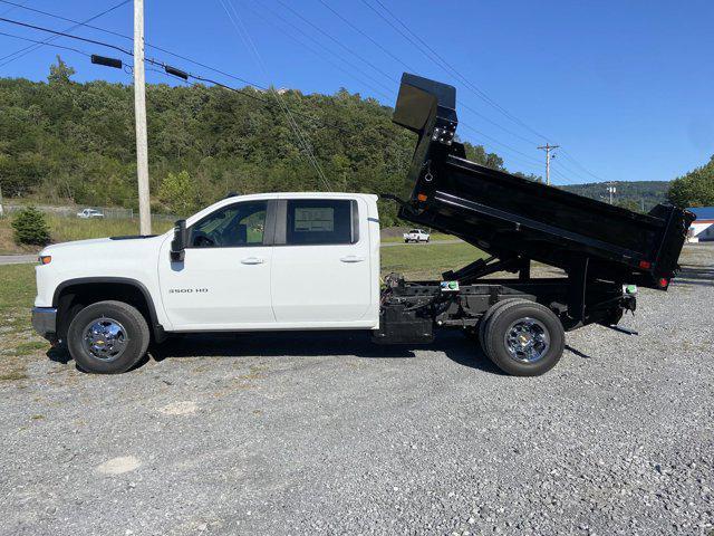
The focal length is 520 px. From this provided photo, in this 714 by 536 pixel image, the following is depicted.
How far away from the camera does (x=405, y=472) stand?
3547 mm

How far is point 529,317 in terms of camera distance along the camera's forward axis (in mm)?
5730

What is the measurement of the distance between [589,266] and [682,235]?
1.00 m

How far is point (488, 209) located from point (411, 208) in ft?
2.99

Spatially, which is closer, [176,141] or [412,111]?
[412,111]

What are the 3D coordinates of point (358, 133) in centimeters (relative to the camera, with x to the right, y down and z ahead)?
(11, -904, 3488)

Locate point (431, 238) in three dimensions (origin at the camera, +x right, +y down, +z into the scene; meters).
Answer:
(10.10, -4.02, 70.62)

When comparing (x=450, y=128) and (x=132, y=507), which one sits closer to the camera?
(x=132, y=507)

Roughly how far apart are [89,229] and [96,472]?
40.7 m

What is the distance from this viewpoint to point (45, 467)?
144 inches

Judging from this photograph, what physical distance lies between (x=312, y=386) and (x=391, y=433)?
1360mm

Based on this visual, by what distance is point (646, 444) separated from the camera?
13.0 feet

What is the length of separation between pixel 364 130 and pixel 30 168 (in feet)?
174

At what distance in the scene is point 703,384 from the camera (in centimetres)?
538

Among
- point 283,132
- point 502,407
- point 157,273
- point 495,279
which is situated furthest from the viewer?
point 283,132

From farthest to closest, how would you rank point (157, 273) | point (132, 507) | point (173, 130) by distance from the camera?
point (173, 130), point (157, 273), point (132, 507)

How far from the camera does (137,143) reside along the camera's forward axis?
1365cm

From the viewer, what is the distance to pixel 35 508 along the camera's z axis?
3152 millimetres

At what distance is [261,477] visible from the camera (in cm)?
352

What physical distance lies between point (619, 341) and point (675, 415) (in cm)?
294

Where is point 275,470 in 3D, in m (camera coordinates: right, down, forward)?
(-0.57, 1.41, 3.61)

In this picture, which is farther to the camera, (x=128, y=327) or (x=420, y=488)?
(x=128, y=327)

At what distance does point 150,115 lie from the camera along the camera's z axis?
70938mm
